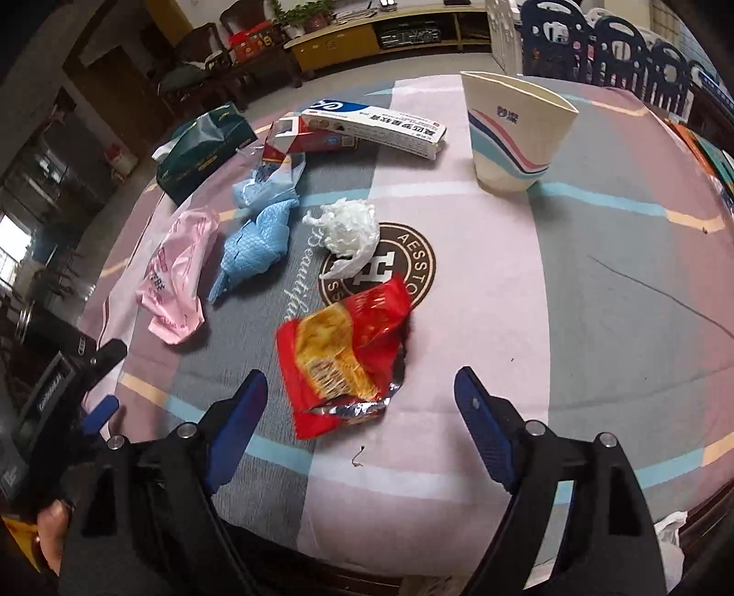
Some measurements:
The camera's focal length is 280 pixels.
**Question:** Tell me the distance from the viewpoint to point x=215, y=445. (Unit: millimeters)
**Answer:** approx. 66 mm

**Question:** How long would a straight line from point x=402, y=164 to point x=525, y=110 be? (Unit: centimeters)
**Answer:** approx. 12.7 cm

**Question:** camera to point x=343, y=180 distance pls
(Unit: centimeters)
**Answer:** approx. 24.8 cm

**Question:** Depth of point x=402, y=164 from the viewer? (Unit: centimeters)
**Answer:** approx. 23.5 cm

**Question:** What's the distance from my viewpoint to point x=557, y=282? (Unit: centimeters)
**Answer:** approx. 14.9 cm

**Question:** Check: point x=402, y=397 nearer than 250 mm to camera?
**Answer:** yes

